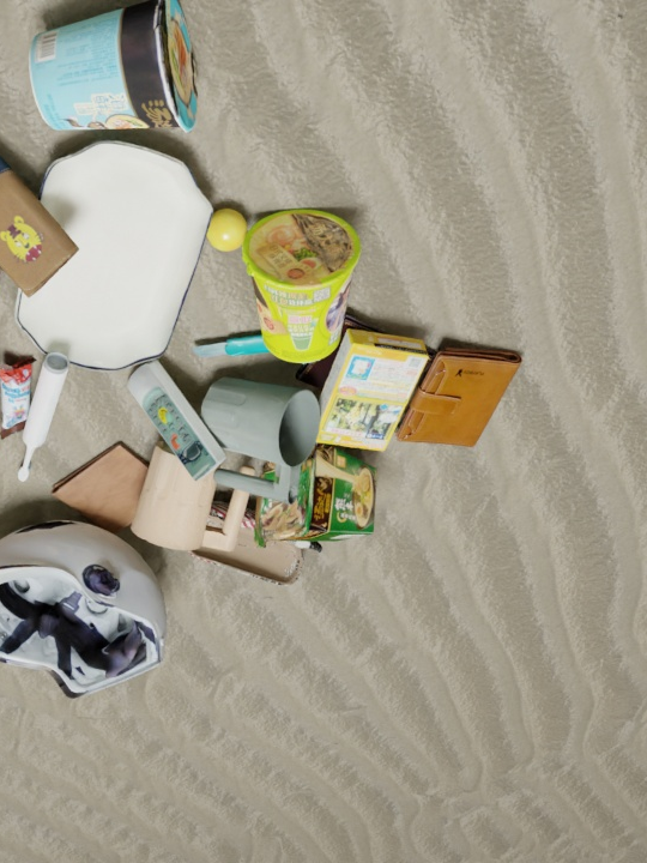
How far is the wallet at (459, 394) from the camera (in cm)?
121.8
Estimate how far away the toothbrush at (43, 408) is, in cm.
120.3
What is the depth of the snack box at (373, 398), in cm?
117.9
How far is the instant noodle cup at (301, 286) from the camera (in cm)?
107.8
